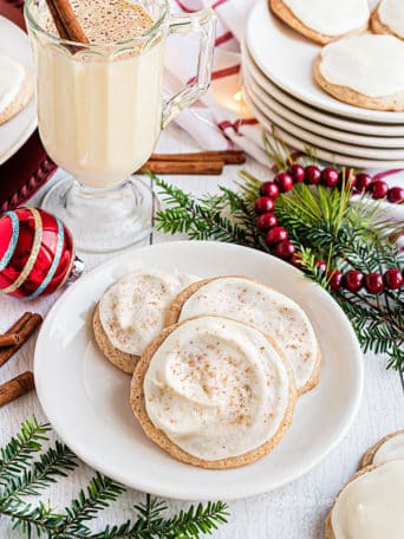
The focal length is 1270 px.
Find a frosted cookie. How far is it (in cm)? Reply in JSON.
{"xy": [214, 393], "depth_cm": 61.7}
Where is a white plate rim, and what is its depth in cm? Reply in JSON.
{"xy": [171, 489], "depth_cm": 60.2}
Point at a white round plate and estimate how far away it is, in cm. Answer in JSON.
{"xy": [105, 388], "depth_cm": 65.7}
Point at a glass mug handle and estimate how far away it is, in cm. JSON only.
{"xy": [203, 59], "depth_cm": 73.6}
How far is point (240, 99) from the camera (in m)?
0.873
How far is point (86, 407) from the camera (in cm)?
64.6
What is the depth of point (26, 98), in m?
0.762
